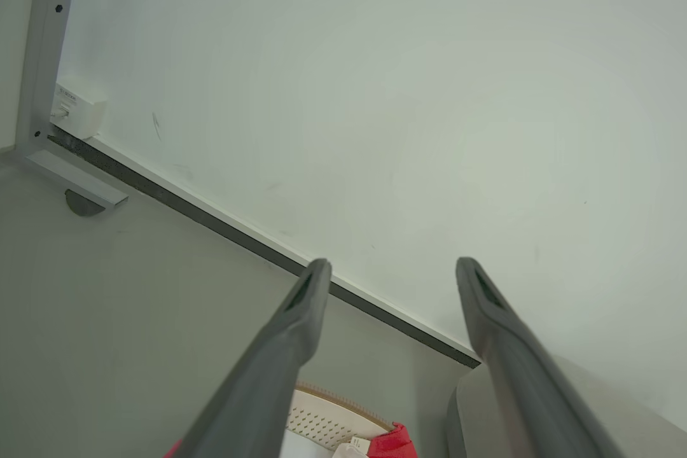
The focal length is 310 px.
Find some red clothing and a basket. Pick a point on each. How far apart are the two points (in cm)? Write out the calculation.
Red clothing: at (392, 441), depth ≈ 48.8 cm
Basket: at (322, 416), depth ≈ 48.7 cm
Difference across the image ≈ 11.9 cm
Depth difference = 48.8 - 48.7 = 0.1 cm
Distance = sqrt(difference across the image^2 + depth difference^2) = sqrt(11.9^2 + 0.1^2) = 11.9 cm
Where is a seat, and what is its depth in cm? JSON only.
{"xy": [469, 407], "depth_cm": 66.6}
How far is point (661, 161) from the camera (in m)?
0.658
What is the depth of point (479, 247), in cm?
78.2
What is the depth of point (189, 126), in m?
0.630
